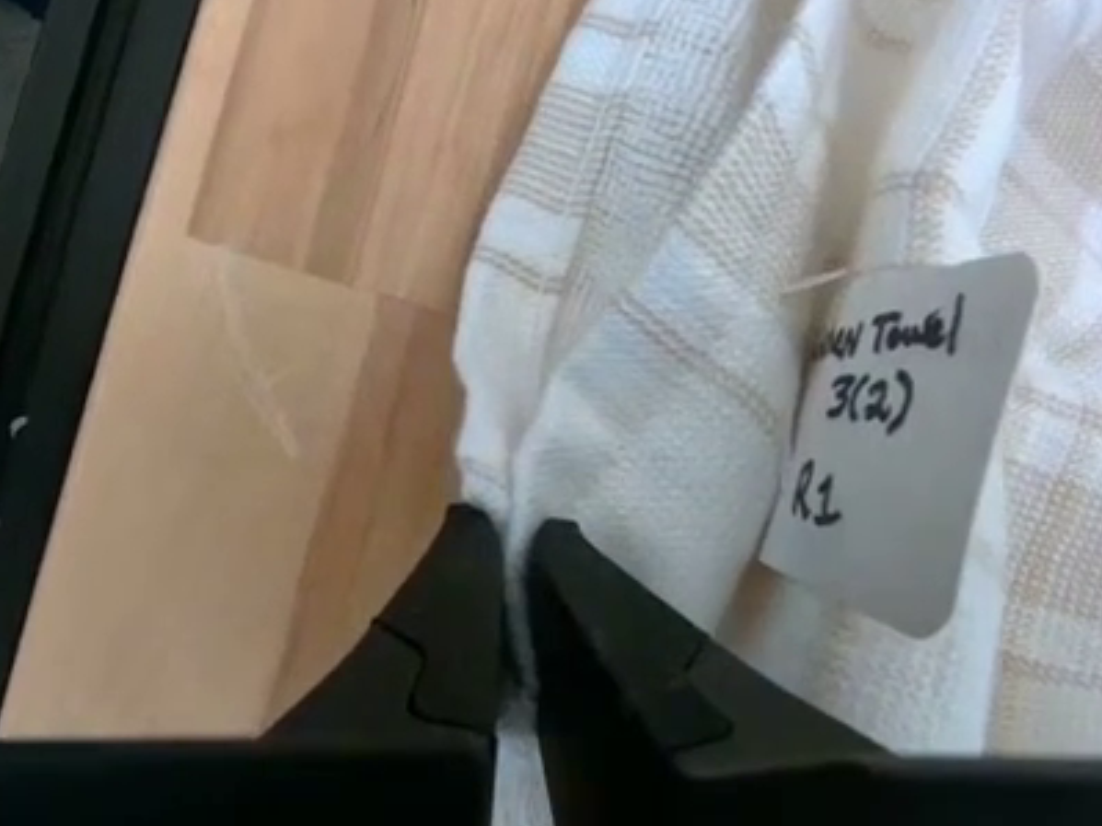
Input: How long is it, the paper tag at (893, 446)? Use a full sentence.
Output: The object referred to as the paper tag at (893, 446) is roughly 1.6 inches long.
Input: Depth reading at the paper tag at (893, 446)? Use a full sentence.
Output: The distance from the camera to the paper tag at (893, 446) is 4.0 inches.
